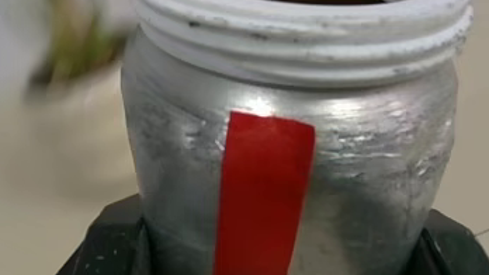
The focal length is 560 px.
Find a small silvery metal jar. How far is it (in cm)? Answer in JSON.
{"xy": [290, 124], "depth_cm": 5.9}
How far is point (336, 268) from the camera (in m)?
0.07
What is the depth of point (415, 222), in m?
0.07
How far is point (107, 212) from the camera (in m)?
0.08
